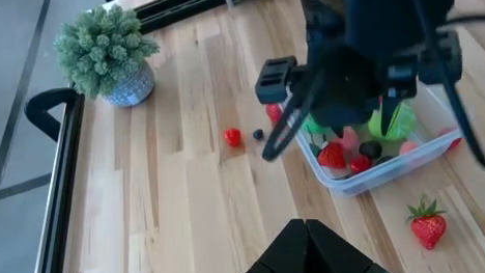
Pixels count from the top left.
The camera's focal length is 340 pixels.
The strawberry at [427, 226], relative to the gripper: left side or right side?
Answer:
right
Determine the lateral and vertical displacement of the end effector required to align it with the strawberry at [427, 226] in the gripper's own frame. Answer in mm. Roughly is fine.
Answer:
right: 135 mm; down: 102 mm
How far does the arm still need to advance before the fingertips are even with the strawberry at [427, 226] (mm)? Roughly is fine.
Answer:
198 mm
